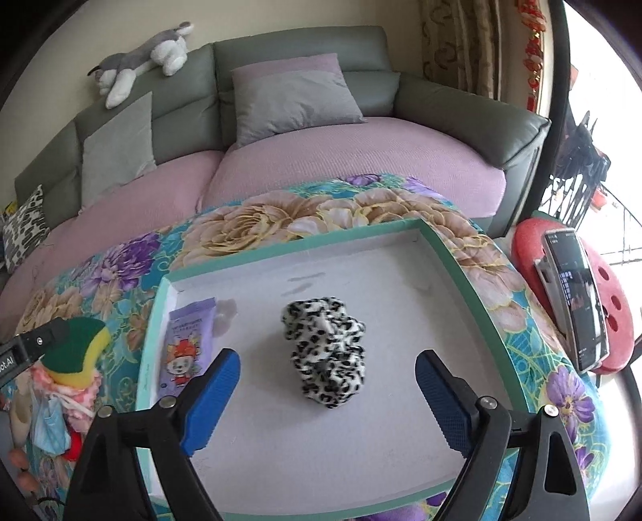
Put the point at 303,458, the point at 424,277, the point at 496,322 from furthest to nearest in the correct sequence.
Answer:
the point at 424,277
the point at 496,322
the point at 303,458

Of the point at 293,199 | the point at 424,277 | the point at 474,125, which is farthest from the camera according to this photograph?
the point at 474,125

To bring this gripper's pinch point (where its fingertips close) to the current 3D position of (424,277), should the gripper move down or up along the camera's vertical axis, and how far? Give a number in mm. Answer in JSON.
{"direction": "up", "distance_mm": 41}

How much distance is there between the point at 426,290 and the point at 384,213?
14.0 centimetres

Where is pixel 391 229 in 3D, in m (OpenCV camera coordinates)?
(0.068, -0.055, 0.242)

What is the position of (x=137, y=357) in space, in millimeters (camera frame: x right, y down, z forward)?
(-205, 82, 203)

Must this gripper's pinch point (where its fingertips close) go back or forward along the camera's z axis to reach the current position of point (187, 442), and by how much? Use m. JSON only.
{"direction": "back", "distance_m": 0.074}

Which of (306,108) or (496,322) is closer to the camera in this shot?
(496,322)

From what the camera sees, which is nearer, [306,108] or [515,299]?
[515,299]

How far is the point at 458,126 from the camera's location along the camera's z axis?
57.9cm

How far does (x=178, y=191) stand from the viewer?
19.58 inches

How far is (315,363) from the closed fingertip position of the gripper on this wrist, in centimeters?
2.8

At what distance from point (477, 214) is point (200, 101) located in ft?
3.49

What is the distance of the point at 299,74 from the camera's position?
0.59 meters

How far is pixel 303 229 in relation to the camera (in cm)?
30.9

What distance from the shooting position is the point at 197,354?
18.3 centimetres

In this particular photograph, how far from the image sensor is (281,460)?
0.462 ft

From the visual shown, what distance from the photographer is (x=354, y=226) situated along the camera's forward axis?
30.1cm

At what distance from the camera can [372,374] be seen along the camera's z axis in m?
0.18

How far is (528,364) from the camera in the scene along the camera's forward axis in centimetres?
14.4

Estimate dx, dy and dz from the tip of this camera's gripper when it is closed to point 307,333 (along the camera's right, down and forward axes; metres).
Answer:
(-0.012, -0.004, 0.028)

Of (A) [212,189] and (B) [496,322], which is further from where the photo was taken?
(A) [212,189]

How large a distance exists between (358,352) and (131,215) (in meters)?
0.59

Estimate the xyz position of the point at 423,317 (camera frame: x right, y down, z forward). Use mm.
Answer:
(84, 30, 199)

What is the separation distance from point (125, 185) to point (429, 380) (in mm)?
953

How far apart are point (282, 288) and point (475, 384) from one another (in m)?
0.19

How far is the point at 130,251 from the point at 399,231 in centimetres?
42.9
